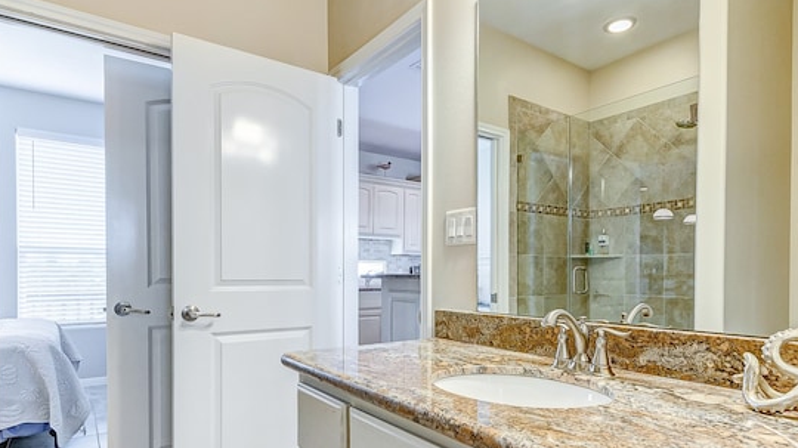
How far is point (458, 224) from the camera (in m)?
1.634
